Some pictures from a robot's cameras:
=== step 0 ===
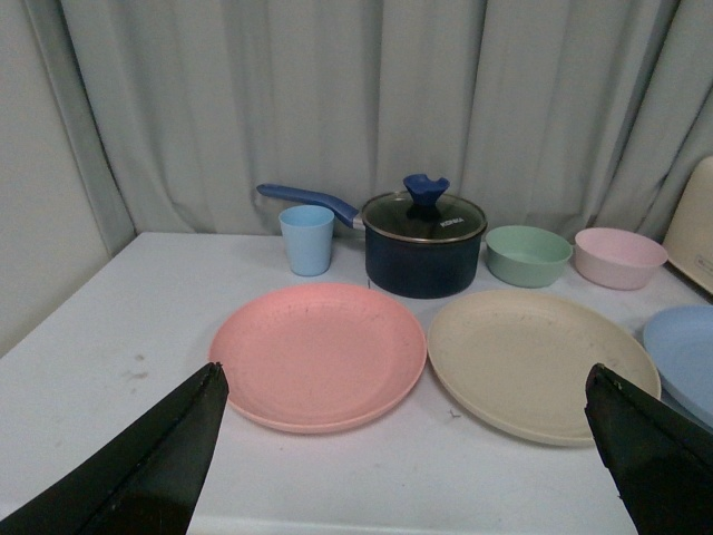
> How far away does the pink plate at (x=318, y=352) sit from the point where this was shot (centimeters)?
48.9 cm, roughly.
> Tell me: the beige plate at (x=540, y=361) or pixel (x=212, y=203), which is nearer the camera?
The beige plate at (x=540, y=361) is in front.
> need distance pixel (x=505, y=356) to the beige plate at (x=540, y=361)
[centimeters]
My estimate is 3.7 cm.
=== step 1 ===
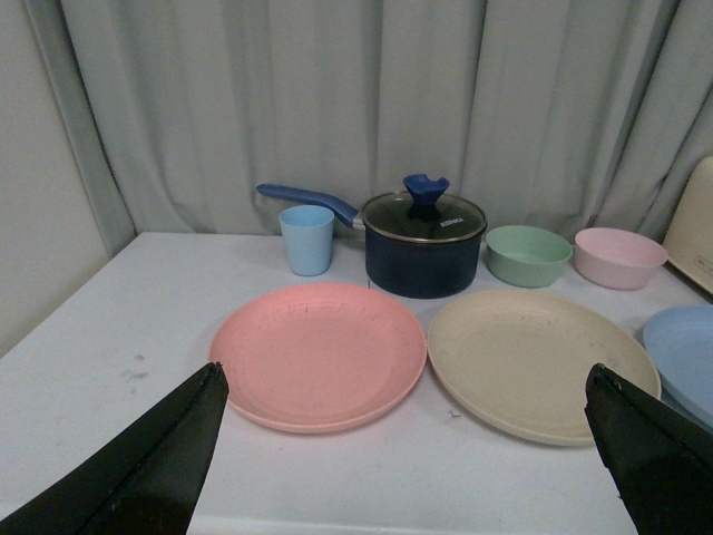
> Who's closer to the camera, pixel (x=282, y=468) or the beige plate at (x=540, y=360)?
Pixel (x=282, y=468) is closer.
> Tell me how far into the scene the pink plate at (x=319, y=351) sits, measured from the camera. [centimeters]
About 49.1 cm from the camera.
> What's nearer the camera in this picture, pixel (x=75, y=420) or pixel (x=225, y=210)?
Looks like pixel (x=75, y=420).
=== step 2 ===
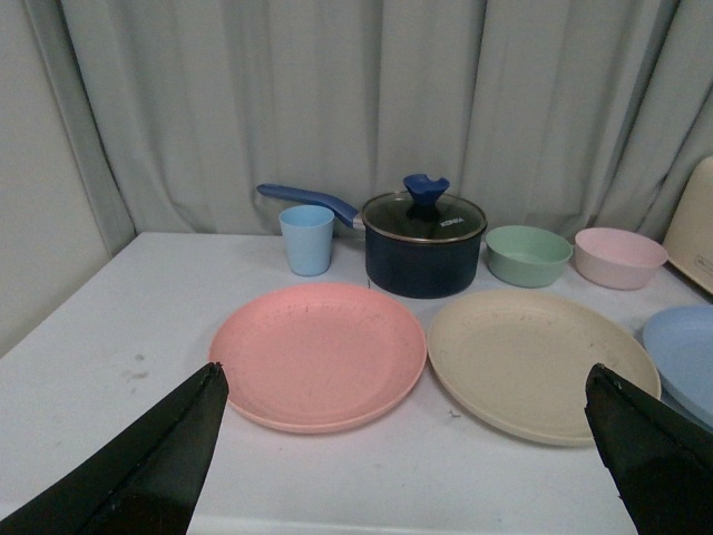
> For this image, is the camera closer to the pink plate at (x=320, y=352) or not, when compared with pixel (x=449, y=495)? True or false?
False.
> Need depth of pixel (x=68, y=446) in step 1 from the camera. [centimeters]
About 39.2 cm from the camera.
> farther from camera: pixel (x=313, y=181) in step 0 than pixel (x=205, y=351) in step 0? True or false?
True.
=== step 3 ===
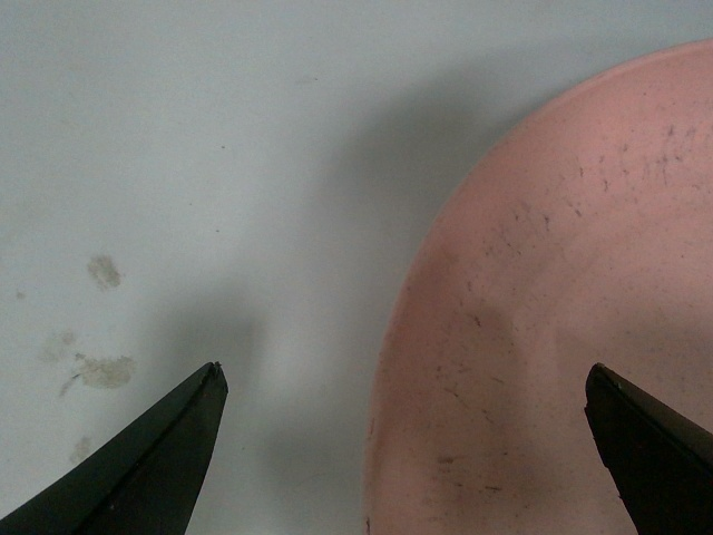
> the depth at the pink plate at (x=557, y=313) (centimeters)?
Roughly 11.8 cm from the viewpoint.
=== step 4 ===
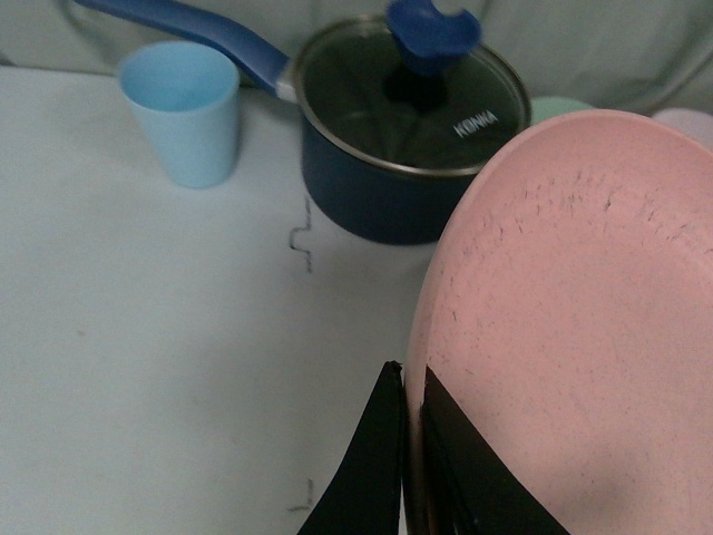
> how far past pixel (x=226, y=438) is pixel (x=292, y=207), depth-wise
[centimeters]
About 9.9 cm.
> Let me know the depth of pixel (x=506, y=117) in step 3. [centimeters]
Depth: 13.9 cm.
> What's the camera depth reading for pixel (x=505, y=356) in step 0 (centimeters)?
It's about 48.4 cm away.
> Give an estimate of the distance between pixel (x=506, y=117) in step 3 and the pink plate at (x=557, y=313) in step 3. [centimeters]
Around 6.3 cm, point to point.
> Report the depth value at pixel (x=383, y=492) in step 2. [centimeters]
35.3 cm, roughly.
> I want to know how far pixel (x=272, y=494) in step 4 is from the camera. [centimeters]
Close to 24.3 cm.
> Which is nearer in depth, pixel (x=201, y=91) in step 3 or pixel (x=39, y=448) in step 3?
Pixel (x=39, y=448) in step 3 is closer.
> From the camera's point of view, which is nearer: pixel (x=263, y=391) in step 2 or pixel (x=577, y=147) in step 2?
Pixel (x=263, y=391) in step 2, I think.
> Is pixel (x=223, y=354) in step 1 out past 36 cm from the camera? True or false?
True.
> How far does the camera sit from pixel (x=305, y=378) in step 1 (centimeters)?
The camera is 45.5 cm from pixel (x=305, y=378) in step 1.
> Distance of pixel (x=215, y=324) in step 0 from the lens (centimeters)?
Its depth is about 54.7 cm.
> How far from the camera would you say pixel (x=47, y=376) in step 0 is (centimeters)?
Close to 46.7 cm.
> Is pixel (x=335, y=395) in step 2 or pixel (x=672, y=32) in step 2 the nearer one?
It's pixel (x=335, y=395) in step 2.
